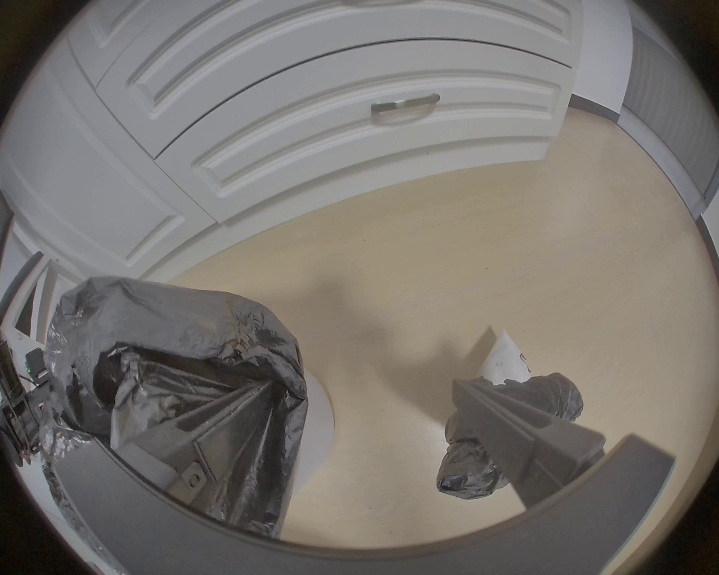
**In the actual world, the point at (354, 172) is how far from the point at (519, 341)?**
385 mm.

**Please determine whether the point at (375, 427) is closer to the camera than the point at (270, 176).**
Yes.

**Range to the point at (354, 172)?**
327 mm.

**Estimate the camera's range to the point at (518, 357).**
170 mm.

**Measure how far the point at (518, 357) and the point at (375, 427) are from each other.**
193 mm.

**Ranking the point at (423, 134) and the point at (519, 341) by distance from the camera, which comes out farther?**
The point at (423, 134).

